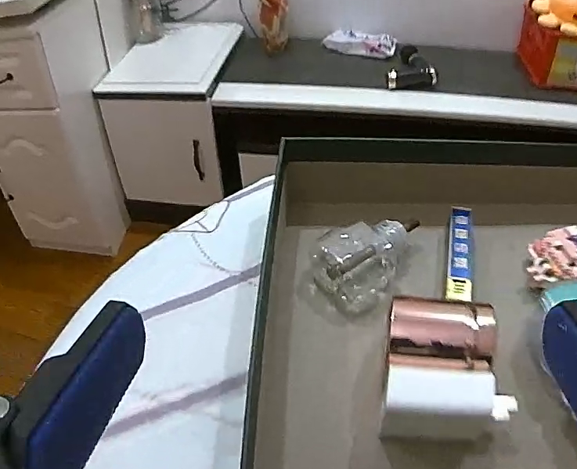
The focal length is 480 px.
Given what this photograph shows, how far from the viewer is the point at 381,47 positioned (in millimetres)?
1183

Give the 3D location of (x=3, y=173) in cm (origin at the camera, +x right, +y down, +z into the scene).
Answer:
(-74.5, -13.1, 109.0)

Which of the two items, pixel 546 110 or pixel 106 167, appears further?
pixel 106 167

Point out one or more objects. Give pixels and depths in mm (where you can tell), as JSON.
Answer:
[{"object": "clear glass bottle", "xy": [359, 265]}, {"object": "white block", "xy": [441, 402], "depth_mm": 196}, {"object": "shiny pink can", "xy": [441, 332], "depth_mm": 216}]

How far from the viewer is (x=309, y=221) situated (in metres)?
0.33

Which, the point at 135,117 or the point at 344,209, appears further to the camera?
the point at 135,117

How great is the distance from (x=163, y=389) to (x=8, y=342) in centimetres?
107.8

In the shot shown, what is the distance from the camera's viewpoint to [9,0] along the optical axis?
757mm

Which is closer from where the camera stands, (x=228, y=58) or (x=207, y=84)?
(x=207, y=84)

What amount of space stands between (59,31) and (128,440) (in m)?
0.95

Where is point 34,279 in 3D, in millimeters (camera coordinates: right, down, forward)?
(-711, 144, 1219)

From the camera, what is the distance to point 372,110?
1021 mm

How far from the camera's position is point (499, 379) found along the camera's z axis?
24.0 cm

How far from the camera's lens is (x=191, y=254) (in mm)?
317

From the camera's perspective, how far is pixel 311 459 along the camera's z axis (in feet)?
0.72

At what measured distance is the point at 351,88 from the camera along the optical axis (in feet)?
3.52

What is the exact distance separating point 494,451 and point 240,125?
3.256ft

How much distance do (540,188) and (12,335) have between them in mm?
1228
